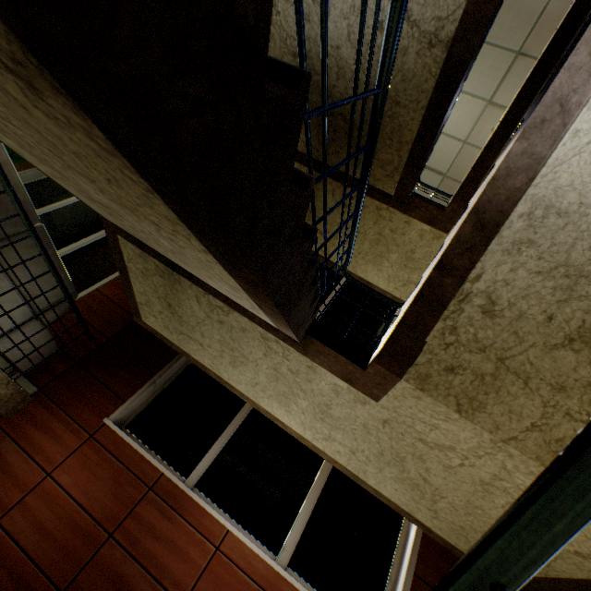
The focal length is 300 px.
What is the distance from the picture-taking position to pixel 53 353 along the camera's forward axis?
399cm

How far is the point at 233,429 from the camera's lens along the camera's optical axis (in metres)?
4.13

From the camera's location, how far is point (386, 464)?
126 inches

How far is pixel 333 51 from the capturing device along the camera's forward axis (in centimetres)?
340

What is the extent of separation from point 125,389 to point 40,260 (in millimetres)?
1922

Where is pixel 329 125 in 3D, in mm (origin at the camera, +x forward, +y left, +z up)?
(4414, -503, 2545)

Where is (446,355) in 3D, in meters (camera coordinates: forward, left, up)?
(2.18, -1.11, -0.44)

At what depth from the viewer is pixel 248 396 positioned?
163 inches

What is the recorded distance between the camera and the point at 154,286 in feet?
12.1

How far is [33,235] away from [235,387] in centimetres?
289

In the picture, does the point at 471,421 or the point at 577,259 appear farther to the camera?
the point at 471,421

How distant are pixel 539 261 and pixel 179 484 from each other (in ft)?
13.4

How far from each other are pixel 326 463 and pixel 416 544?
135cm

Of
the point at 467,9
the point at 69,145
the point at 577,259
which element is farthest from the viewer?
the point at 467,9

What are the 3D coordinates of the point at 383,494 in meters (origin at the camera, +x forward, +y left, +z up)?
(3.68, -1.10, -2.48)

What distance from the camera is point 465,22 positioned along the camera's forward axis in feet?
8.29

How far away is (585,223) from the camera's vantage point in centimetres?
183

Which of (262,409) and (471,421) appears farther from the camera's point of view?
(262,409)

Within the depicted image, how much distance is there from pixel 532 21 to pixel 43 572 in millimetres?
12142

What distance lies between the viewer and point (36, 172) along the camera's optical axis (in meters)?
6.86

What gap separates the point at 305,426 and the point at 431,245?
3.67 meters

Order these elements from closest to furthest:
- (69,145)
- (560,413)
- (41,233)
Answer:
(69,145) → (560,413) → (41,233)
